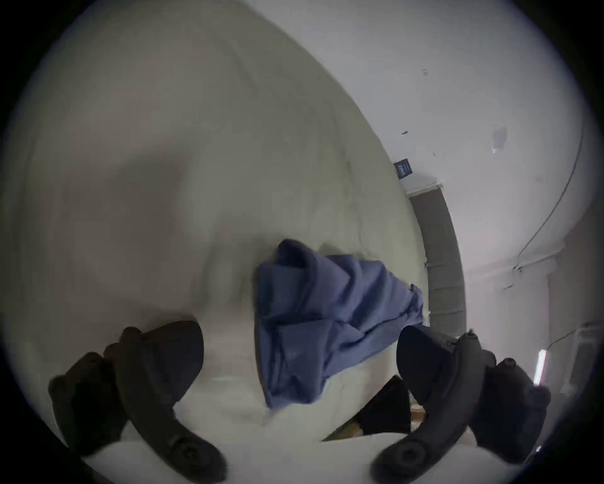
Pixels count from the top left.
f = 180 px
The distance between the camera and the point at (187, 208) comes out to 8.5 cm.
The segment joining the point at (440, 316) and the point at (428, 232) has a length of 60.7 cm.
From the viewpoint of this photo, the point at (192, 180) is 8.9 cm away.
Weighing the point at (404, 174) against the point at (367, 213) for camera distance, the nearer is the point at (367, 213).
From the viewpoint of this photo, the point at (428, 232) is 110.9 cm away.
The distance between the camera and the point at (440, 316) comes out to 85.4 cm.
